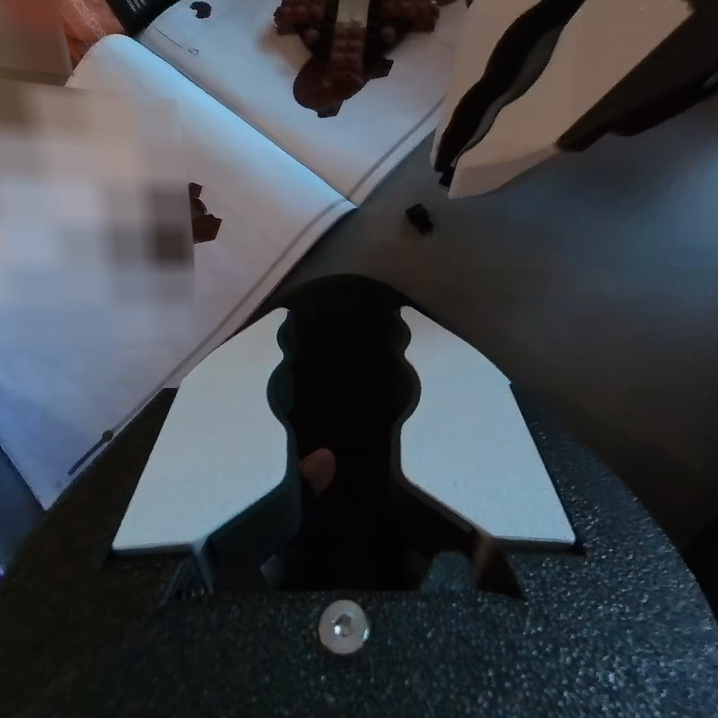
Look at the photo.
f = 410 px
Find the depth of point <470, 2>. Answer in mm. 141 millimeters
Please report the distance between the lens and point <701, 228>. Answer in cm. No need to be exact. 18 centimeters
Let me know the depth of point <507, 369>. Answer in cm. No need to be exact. 18 centimeters
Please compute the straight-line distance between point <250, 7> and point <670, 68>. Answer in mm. 230 millimeters
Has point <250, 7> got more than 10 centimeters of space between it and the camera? yep
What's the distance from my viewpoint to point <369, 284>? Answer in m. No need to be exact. 0.18 meters
